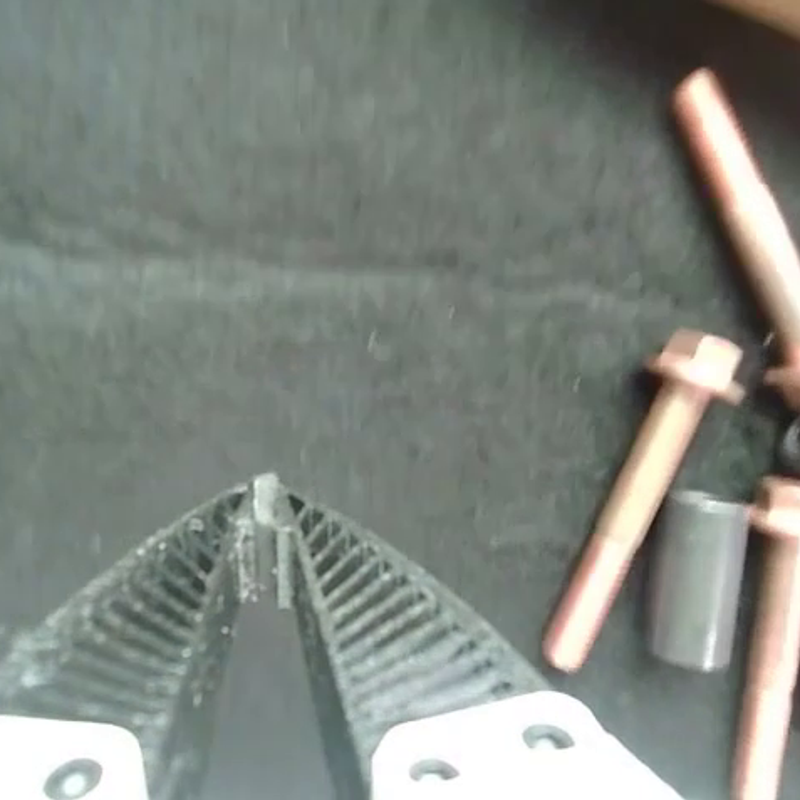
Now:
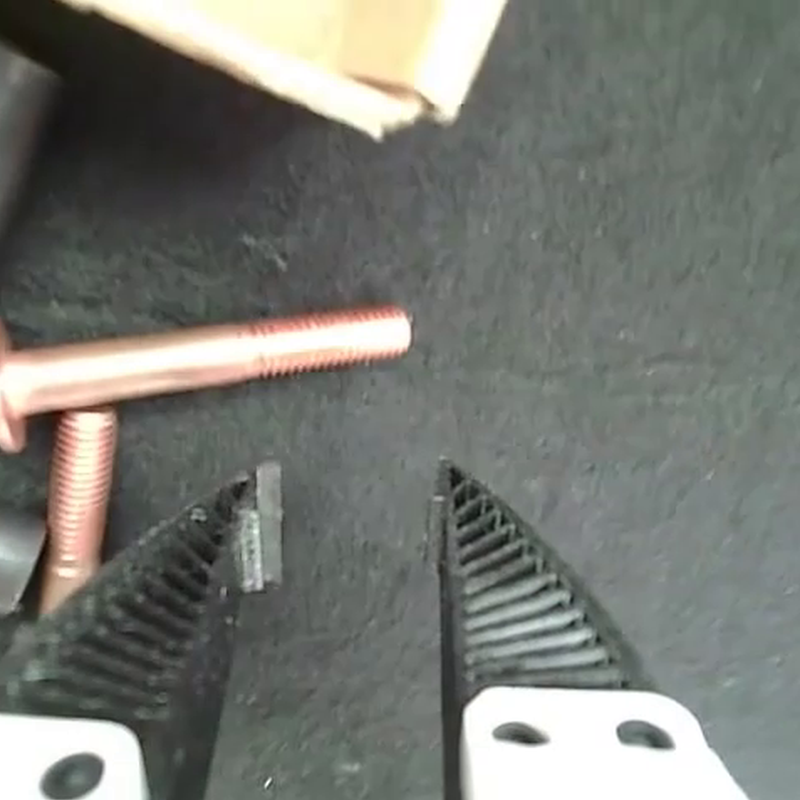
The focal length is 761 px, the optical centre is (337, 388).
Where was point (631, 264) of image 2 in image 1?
out of view
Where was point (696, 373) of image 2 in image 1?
out of view
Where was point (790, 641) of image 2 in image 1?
out of view
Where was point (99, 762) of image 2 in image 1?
on the gripper
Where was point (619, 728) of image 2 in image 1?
on the gripper
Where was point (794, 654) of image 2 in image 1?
out of view
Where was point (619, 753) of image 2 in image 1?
on the gripper
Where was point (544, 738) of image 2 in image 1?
on the gripper
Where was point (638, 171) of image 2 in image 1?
out of view
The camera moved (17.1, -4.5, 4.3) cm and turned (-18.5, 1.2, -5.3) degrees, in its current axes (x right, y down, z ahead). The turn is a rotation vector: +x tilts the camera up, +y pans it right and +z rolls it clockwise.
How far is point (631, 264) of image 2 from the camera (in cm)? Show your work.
Same point in image 1: out of view, so can't triangulate
Estimated depth ~ 16.0 cm
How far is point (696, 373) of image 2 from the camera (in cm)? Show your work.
Same point in image 1: out of view, so can't triangulate
Estimated depth ~ 17.3 cm
